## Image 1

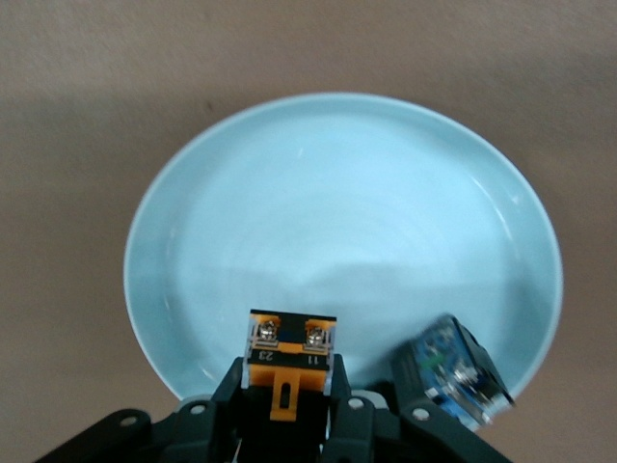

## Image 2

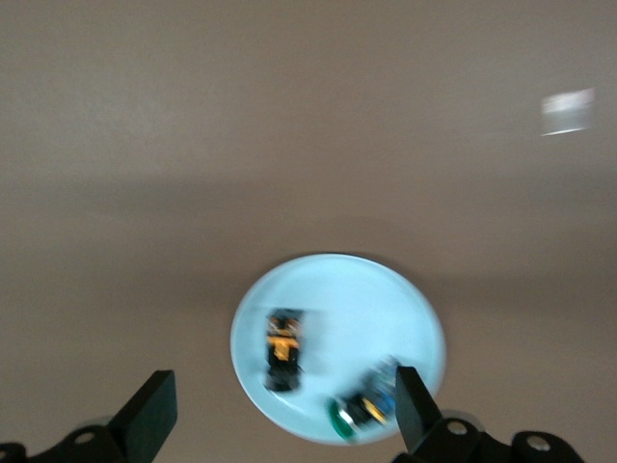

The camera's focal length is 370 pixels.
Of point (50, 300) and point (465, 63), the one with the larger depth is point (50, 300).
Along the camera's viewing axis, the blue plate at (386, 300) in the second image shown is 0.332 metres out.
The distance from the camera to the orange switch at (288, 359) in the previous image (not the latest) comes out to 0.120 metres.
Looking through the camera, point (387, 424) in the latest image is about 0.341 metres away.
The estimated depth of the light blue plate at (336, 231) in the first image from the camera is 0.163 metres.
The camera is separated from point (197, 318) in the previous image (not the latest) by 0.185 metres.
